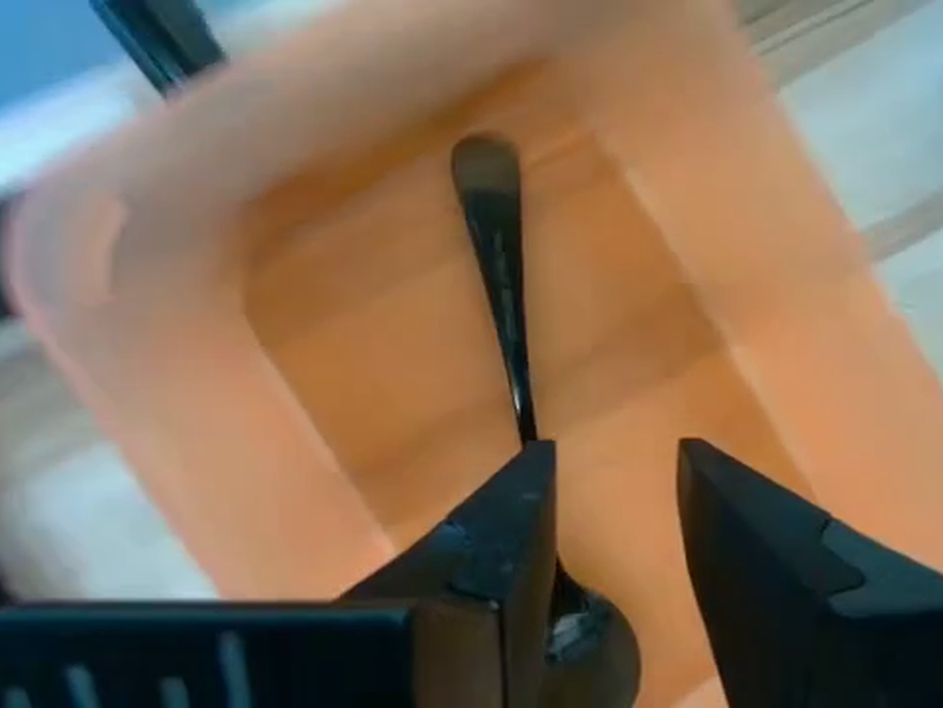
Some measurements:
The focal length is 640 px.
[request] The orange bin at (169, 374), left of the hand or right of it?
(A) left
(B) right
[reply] A
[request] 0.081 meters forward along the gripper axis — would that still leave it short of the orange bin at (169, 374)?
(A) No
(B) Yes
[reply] A
